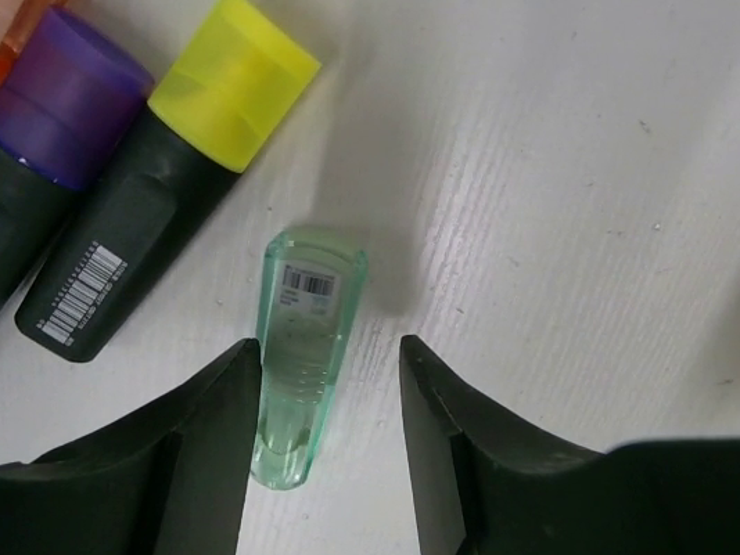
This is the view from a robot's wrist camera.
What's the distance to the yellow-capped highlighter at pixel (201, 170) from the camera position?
Approx. 0.126 m.
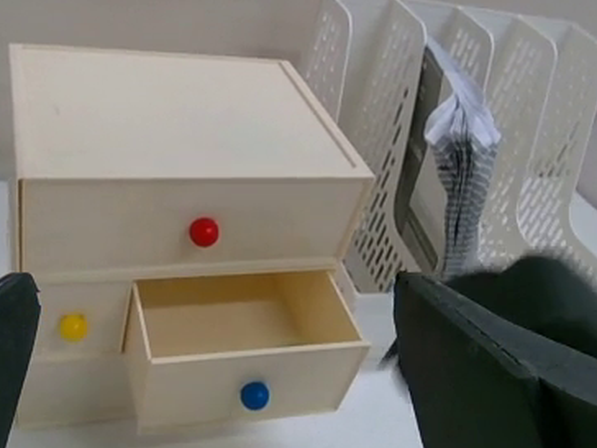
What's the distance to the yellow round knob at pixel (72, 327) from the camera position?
Approx. 0.414 m.
